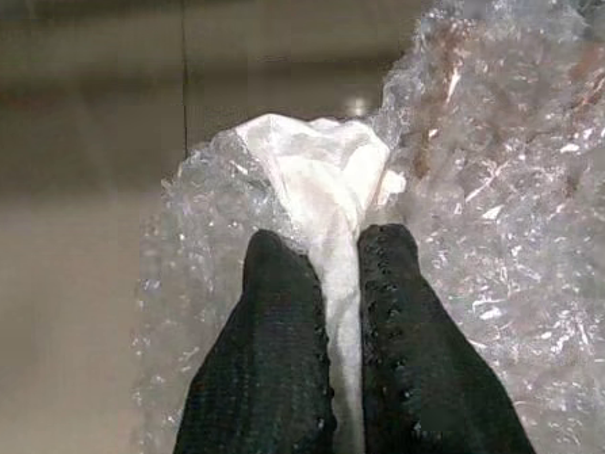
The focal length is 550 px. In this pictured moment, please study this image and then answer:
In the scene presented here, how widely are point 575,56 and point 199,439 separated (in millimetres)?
115

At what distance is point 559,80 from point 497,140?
0.064 ft

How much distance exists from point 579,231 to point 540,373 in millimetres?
36

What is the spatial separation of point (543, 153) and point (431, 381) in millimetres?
83

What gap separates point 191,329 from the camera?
0.388ft

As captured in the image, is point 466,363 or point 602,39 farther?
point 602,39

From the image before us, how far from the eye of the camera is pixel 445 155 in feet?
0.405

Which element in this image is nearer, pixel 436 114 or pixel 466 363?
pixel 466 363

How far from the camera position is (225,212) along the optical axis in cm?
11.3

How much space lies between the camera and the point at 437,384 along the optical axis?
62 millimetres

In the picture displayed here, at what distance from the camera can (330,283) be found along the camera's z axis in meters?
0.084

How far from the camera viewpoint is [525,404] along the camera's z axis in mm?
100

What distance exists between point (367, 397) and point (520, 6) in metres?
0.098

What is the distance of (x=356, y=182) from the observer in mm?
111

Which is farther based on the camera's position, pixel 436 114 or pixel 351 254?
pixel 436 114

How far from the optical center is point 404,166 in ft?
0.400

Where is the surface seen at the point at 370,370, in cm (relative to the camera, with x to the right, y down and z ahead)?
(0.8, 1.8, 6.9)

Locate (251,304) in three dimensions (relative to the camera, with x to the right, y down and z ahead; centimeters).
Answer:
(-0.7, 1.0, 7.1)

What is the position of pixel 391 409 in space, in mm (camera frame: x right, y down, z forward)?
(10, 21, 63)

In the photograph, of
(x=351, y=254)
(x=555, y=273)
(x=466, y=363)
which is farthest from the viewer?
(x=555, y=273)

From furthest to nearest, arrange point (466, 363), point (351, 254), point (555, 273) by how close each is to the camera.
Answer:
point (555, 273)
point (351, 254)
point (466, 363)

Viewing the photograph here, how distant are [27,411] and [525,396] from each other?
958 mm

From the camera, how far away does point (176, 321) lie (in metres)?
0.119
